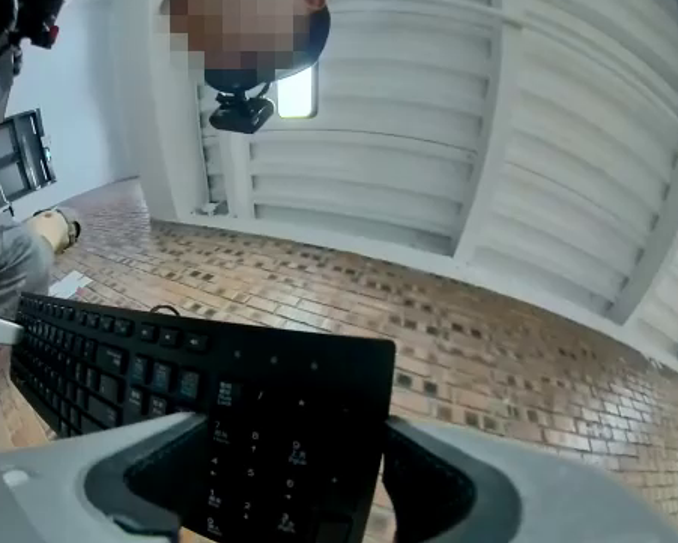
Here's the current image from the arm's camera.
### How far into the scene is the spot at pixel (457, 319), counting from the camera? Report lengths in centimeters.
approx. 84.8 cm

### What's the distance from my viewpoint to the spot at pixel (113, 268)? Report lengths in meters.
approx. 0.849 m

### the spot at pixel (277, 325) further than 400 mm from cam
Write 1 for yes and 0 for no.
1

